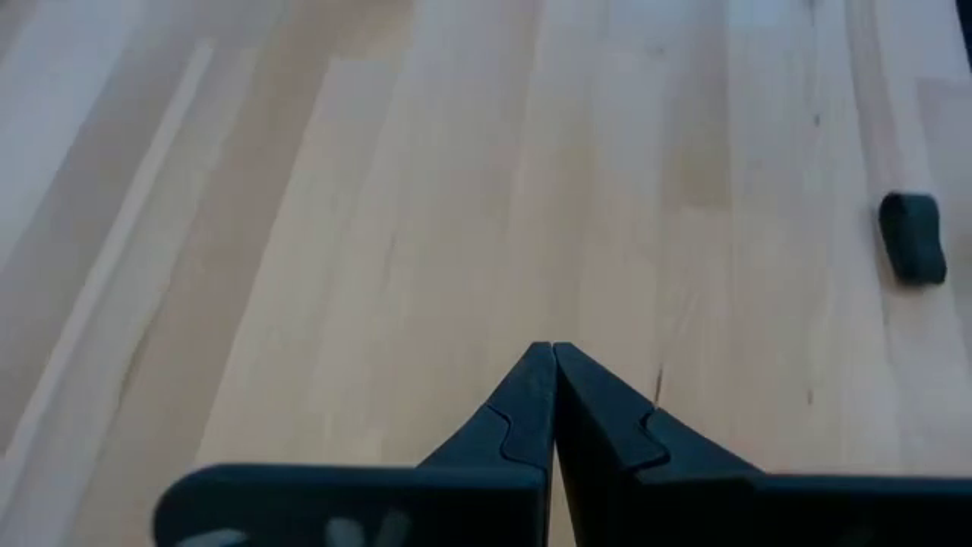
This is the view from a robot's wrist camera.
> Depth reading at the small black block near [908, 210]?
I'd estimate 0.305 m.
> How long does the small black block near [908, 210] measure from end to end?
Roughly 0.059 m.
